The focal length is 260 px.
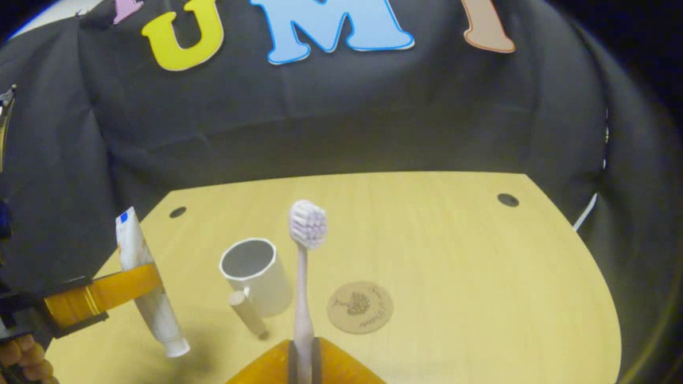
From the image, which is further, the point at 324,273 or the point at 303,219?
the point at 324,273

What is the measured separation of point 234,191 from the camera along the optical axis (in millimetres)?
666

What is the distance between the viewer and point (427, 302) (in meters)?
0.295

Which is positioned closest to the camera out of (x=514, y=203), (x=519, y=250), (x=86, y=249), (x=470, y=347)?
(x=470, y=347)

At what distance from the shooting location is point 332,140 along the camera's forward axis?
0.646 meters

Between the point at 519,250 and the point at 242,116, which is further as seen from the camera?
the point at 242,116

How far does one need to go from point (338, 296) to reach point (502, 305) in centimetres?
23.7

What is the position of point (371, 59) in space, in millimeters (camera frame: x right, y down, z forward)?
(79, -344, 506)

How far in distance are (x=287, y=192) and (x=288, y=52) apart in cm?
40.2

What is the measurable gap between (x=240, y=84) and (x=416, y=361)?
739 mm

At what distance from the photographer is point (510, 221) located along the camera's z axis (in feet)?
1.420

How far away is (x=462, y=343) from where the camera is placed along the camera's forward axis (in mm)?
229

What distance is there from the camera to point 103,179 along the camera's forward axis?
0.719 metres

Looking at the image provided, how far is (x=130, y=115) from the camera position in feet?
2.145

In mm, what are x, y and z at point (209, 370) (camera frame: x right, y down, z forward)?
(-154, 238, 204)

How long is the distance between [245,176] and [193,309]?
20.83 inches

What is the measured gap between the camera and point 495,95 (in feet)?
1.589

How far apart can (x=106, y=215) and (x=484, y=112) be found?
1352 mm

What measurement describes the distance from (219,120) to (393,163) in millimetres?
501

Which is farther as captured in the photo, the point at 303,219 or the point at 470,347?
the point at 470,347

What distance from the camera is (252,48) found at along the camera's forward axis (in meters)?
0.525

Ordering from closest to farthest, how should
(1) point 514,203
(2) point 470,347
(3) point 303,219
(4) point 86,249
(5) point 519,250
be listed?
1. (3) point 303,219
2. (2) point 470,347
3. (5) point 519,250
4. (1) point 514,203
5. (4) point 86,249

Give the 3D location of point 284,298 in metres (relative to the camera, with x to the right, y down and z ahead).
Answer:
(-0.072, 0.154, 0.295)
